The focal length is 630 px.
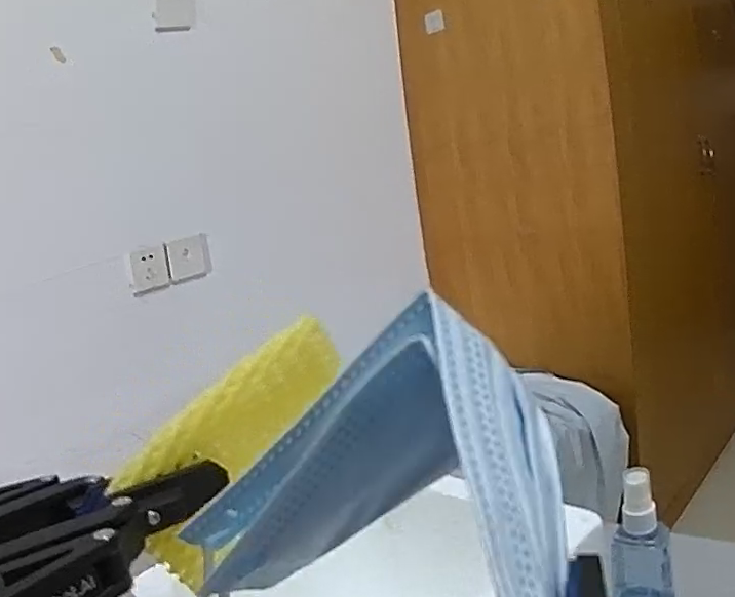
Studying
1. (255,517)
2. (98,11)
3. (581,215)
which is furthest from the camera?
(581,215)

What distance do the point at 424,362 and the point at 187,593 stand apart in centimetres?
21.6

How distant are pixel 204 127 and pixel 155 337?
43.9cm

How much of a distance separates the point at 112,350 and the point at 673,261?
139.4 centimetres

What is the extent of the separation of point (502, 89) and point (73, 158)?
38.56 inches

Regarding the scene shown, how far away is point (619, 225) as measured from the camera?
1321 mm

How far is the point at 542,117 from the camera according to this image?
140.2 cm

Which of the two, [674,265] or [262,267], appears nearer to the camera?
[262,267]

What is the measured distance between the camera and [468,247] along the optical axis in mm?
1642

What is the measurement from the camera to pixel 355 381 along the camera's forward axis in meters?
0.13

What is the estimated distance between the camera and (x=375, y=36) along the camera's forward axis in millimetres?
1595

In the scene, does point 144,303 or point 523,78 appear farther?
point 523,78

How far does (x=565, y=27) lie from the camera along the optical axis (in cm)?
130.8

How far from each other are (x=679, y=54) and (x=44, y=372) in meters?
1.78

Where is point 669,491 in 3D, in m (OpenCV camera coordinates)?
(0.846, 0.543, 1.570)

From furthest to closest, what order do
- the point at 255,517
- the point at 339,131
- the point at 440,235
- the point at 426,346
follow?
1. the point at 440,235
2. the point at 339,131
3. the point at 255,517
4. the point at 426,346

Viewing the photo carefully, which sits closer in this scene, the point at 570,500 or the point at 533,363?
the point at 570,500

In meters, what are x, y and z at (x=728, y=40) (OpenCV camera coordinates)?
(1.291, -1.072, 2.009)

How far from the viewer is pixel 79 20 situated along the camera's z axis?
1069 mm

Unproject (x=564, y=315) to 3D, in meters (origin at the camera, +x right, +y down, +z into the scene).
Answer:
(0.475, 0.037, 1.477)

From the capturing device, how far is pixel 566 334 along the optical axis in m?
1.49

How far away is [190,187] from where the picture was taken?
1.27 metres

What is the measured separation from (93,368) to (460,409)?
1155 mm
